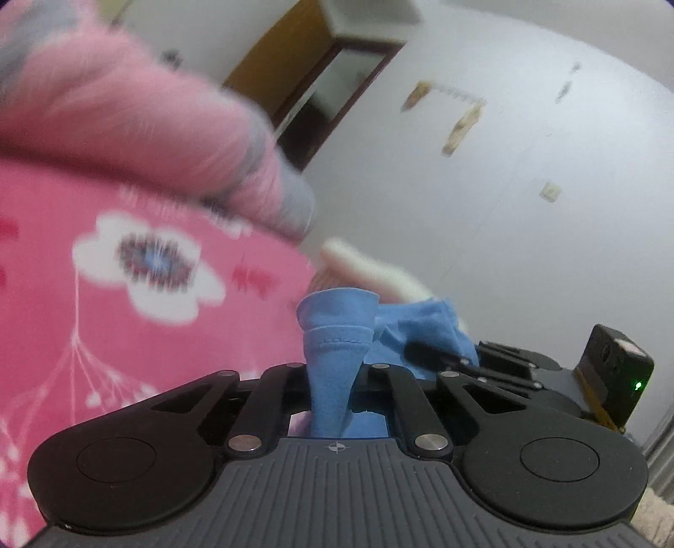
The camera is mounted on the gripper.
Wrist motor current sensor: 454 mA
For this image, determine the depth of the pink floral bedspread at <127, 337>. 9.7 in
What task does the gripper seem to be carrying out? Handling or folding a blue cloth
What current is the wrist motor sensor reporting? The wrist motor sensor reports 454 mA.
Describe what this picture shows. A black gripper holds a piece of light blue cloth beside a bed with pink bedding in a room with pale walls.
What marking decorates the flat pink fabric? It has a white flower with a dark and blue centre, along with pale branching stems.
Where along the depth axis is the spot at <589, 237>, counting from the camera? 43.8 in
